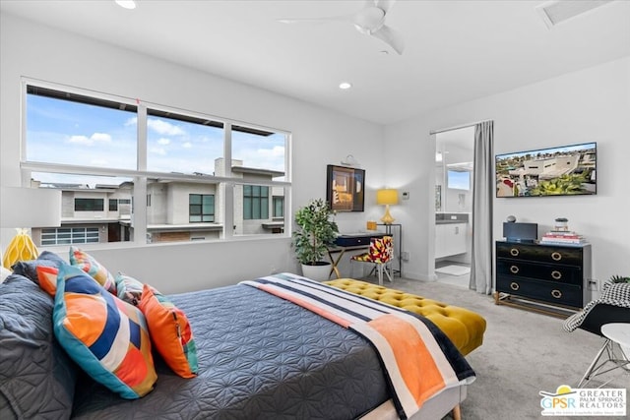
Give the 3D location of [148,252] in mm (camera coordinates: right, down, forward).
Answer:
(-1783, 452, 3264)

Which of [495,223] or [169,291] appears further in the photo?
[495,223]

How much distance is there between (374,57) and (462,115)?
6.86 feet

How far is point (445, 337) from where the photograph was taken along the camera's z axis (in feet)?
5.45

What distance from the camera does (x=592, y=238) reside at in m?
3.44

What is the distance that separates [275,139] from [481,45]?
2.70m

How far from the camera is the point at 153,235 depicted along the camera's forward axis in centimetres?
340

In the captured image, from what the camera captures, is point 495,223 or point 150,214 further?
point 495,223

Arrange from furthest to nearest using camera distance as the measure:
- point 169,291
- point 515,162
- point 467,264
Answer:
1. point 467,264
2. point 515,162
3. point 169,291

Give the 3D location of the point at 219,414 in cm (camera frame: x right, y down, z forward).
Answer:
(-30, 64, 96)

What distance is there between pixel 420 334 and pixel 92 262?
1.73 meters

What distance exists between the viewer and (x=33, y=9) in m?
2.52

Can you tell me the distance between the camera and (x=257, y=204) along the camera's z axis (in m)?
4.26

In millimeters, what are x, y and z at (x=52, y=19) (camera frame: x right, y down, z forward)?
(-2266, -1650, 2639)

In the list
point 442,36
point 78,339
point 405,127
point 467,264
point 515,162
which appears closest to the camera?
point 78,339

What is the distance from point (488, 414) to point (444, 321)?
0.55m

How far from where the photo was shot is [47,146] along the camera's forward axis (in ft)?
9.39

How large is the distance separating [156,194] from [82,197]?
664mm

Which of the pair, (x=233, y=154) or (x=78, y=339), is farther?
(x=233, y=154)

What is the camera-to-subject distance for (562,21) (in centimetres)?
262

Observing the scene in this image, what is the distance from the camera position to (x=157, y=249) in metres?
3.32

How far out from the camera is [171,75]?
11.2 ft

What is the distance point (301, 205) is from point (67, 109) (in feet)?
9.34
